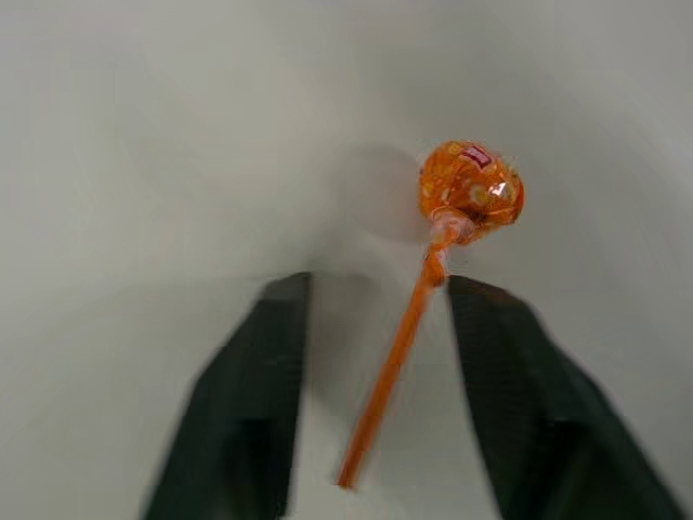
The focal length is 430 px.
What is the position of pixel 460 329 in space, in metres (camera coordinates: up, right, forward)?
(-0.015, 0.025, 0.093)

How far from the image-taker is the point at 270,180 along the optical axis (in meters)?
0.11

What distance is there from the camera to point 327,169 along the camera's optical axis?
11.2 cm

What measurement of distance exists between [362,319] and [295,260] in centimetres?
2.2

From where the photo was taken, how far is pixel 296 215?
108 mm

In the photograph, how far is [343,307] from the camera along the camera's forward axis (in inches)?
4.20

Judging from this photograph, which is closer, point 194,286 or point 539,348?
point 539,348

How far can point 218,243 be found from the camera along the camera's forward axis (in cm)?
10.1

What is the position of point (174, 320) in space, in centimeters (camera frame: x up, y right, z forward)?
(-1.3, -3.8, 9.6)

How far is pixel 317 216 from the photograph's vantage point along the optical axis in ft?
0.36

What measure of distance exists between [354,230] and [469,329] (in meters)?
0.04

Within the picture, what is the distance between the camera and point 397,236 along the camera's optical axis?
11.5 centimetres

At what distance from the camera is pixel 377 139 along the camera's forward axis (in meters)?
0.12

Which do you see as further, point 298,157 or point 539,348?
point 298,157

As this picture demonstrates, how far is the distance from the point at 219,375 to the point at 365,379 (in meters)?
0.04

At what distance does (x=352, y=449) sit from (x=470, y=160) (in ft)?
0.24

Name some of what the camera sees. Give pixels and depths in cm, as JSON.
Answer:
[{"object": "stick", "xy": [390, 369], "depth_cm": 10.1}]
